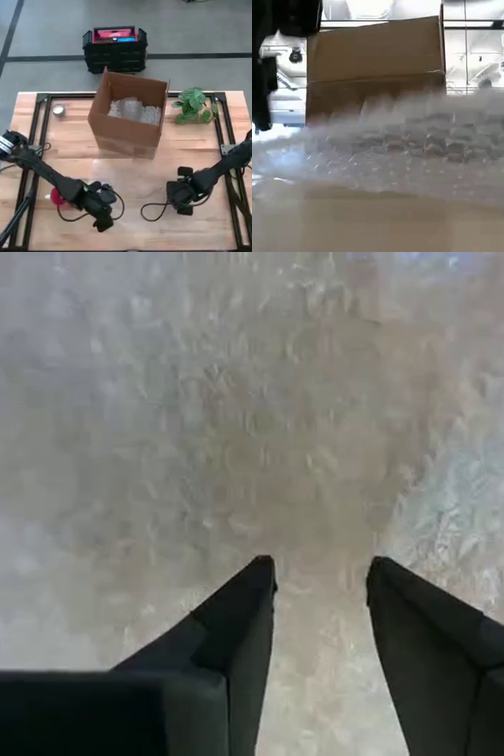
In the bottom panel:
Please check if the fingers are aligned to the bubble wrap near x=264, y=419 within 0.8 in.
Nope.
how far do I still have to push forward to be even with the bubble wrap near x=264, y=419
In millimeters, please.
Estimated 16 mm.
